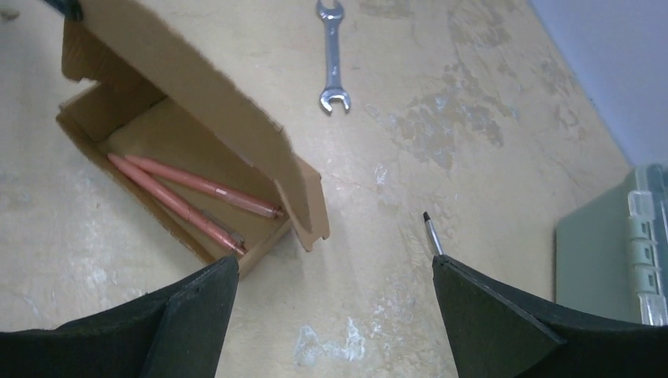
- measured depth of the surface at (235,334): 26 cm
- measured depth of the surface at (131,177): 28 cm
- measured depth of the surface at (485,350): 10 cm
